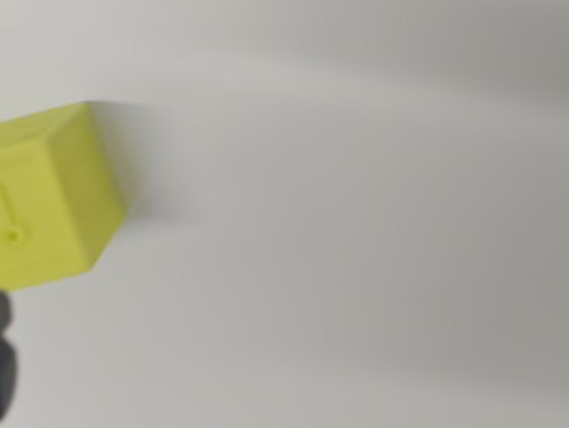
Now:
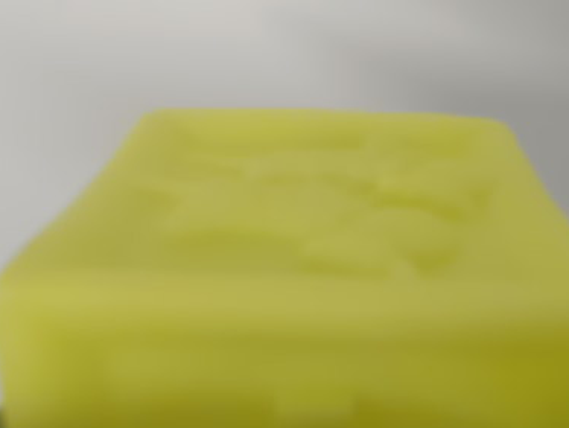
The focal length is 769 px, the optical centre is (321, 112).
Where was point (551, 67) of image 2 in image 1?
[173, 105]
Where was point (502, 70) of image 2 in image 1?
[144, 116]
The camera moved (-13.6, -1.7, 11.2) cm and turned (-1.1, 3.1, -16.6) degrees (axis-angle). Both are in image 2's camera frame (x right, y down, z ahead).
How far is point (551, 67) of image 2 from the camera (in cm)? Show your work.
In image 1: (173, 105)
Lens distortion: small
Corrected for the turn = (173, 105) rotated by (1.1, -3.1, 16.6) degrees = (140, 42)
Disparity in x = 140 - 551 = -411 px
Pixels from centre = 140 - 321 = -181 px
Depth = (focal length × move right - pixels from centre × move ahead) / disparity = (769 × (-13.6) - (-181) × 11.2) / (-411) = (-10458.4 - (-2027.2)) / (-411) = -8431.2 / (-411) = 20.5 cm
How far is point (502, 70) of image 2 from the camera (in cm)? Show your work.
In image 1: (144, 116)
Lens distortion: small
Corrected for the turn = (144, 116) rotated by (1.1, -3.1, 16.6) degrees = (109, 44)
Disparity in x = 109 - 502 = -393 px
Pixels from centre = 109 - 321 = -212 px
Depth = (focal length × move right - pixels from centre × move ahead) / disparity = (769 × (-13.6) - (-212) × 11.2) / (-393) = (-10458.4 - (-2374.4)) / (-393) = -8084 / (-393) = 20.6 cm
